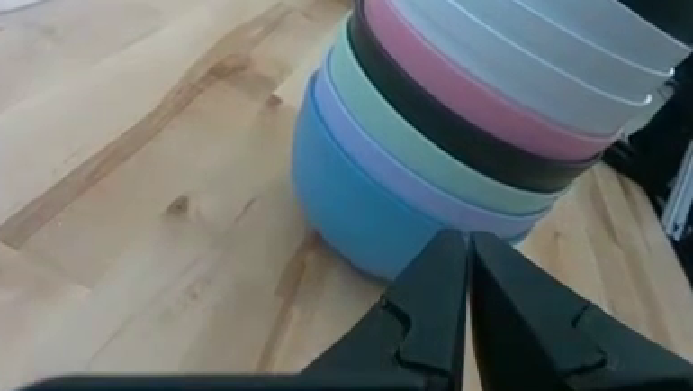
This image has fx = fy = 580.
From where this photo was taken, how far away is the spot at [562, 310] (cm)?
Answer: Maybe 7.0 cm.
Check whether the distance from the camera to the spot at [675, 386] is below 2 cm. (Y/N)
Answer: N
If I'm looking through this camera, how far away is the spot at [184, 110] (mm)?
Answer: Approximately 300 mm.
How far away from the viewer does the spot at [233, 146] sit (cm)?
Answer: Estimated at 29.9 cm.
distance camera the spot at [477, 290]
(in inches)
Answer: It's roughly 3.5 in from the lens.
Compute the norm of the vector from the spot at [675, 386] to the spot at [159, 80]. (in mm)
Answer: Around 305 mm.
